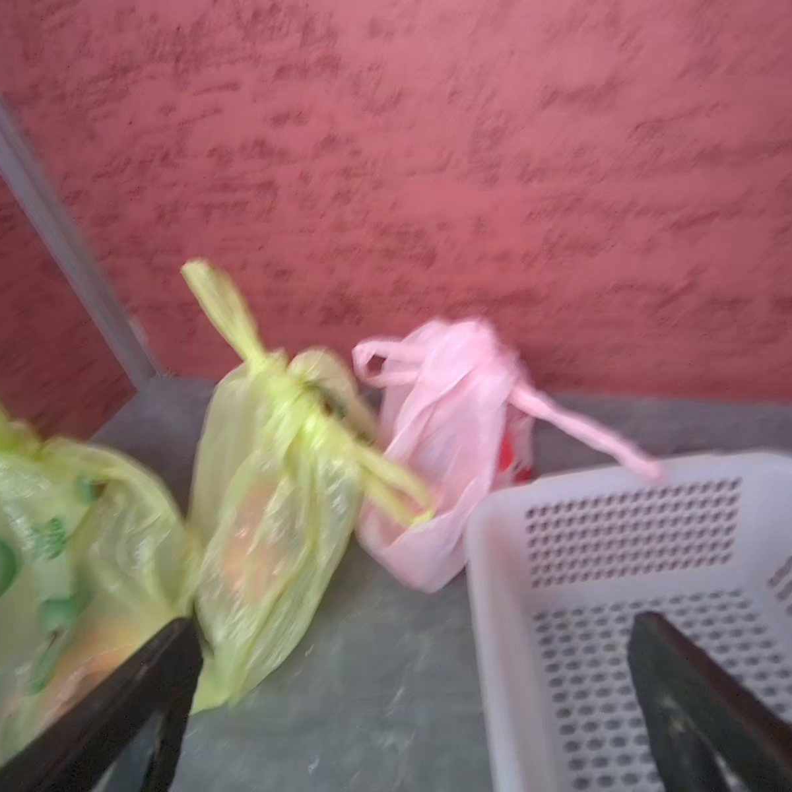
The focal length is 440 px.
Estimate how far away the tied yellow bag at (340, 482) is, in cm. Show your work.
Real size ≈ 19.2 cm
Edges: (193, 485), (420, 481)
Size in pixels = √((420 - 193)² + (485 - 481)²) = 227 px
Depth = focal length × real size / size in pixels = 440 × 19.2 / 227 = 37.2 cm
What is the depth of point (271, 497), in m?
0.347
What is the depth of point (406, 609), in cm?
40.8
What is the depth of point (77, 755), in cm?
6.1
